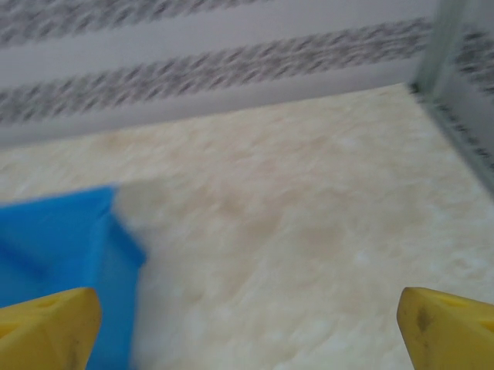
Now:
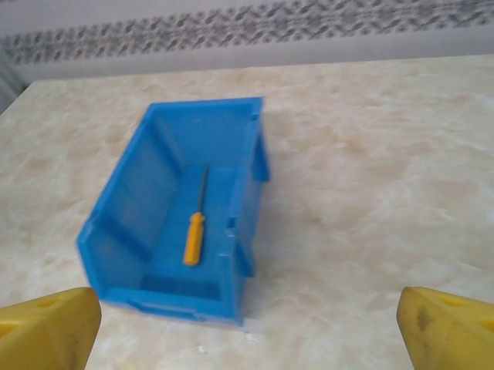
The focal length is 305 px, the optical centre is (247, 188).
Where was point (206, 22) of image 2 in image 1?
[60, 92]
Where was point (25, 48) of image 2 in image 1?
out of view
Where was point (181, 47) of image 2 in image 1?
[37, 119]
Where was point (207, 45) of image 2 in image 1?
[67, 114]
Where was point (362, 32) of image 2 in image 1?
[224, 86]
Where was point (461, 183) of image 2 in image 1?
[328, 227]
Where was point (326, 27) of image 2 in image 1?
[189, 84]
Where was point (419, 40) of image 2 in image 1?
[277, 87]
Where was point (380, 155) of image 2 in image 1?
[254, 210]
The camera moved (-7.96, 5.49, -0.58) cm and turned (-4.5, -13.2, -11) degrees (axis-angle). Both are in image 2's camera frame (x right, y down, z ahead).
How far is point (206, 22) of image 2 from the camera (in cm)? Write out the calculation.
Match in image 1: (60, 92)
Lens distortion: small
Without the rotation = (60, 92) rotated by (4.5, 13.2, 11) degrees = (163, 50)
Shift in x = 163 − 206 = -43 px
Pixels from centre = 163 − 247 = -84 px
Depth = (focal length × move right − pixels from centre × move ahead) / shift = (305 × (-7.96) − (-84) × (-0.58)) / (-43) = (-2427.8 − 48.72) / (-43) = -2476.52 / (-43) = 57.6 cm
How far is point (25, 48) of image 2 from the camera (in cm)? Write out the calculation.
Match in image 1: out of view, so can't triangulate
Estimated depth ≈ 70.6 cm
